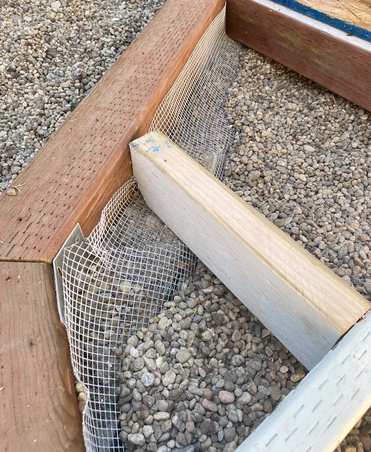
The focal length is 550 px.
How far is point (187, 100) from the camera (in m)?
1.296
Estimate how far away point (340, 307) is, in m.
0.776
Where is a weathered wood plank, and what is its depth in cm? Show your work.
Pixel: (246, 251)
Edge pixels: (130, 144), (340, 336)
Span in pixels = √((340 - 130)² + (336 - 144)²) = 285 px
Actual span ≈ 45.3 cm
Depth = focal length × actual span / span in pixels = 550 × 45.3 / 285 = 87.4 cm
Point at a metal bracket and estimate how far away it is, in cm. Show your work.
Pixel: (59, 263)
Edge pixels: (61, 321), (78, 223)
Span in pixels = √((78 - 61)² + (321 - 223)²) = 99 px
Actual span ≈ 15.9 cm
Depth = focal length × actual span / span in pixels = 550 × 15.9 / 99 = 88.3 cm
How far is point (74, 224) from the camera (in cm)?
90.6
